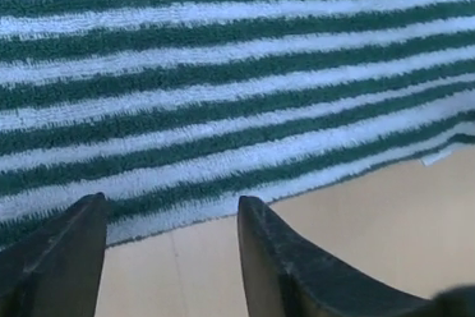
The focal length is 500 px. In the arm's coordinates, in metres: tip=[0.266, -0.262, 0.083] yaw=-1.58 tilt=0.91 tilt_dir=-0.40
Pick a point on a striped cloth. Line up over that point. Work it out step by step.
Striped cloth: at (175, 26)
Spot straight below the gripper: (112, 182)
Error right in the picture ≈ 0.025 m
Error up in the picture ≈ 0.063 m
Picture right, in the arm's axes = (cos(yaw), sin(yaw)) = (cos(-1.58), sin(-1.58)) = (-0.009, -1.000)
Picture up, in the arm's axes = (-sin(yaw), cos(yaw)) = (1.000, -0.009)
Move = error right * picture right + error up * picture up = 0.025 * (-0.009, -1.000) + 0.063 * (1.000, -0.009) = (0.063, -0.026) m
Goal = tip + move = (0.266, -0.262) + (0.063, -0.026) = (0.329, -0.288) m
Length of the move = sqrt(0.063^2 + (-0.026)^2) = 0.068 m
Already lined up (within 0.02 m)? 0.068 >= 0.02, so no
